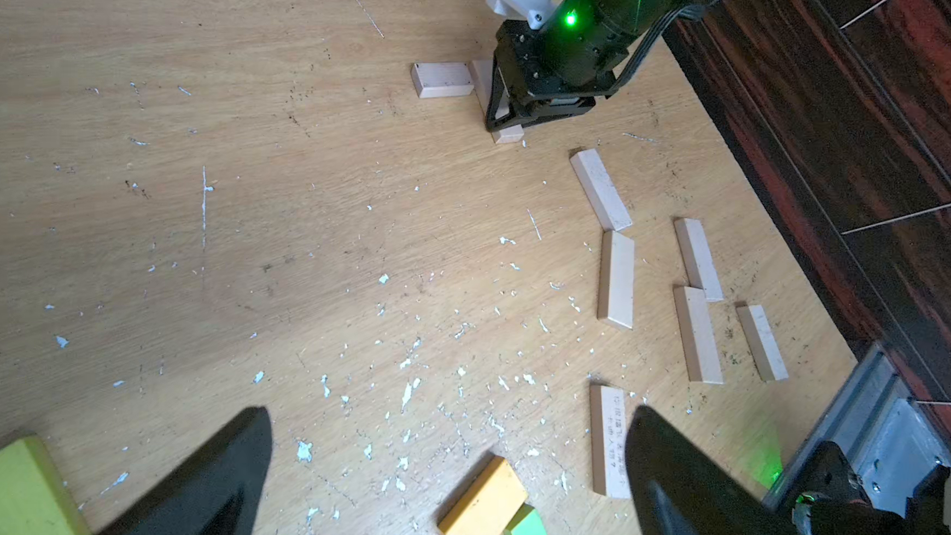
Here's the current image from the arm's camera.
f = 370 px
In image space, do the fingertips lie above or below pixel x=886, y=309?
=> below
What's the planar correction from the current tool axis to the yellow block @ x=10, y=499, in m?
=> left by 0.206 m, down by 0.103 m
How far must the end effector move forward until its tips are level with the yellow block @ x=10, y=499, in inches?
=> 1.5 in
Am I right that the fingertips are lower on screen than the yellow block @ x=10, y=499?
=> no
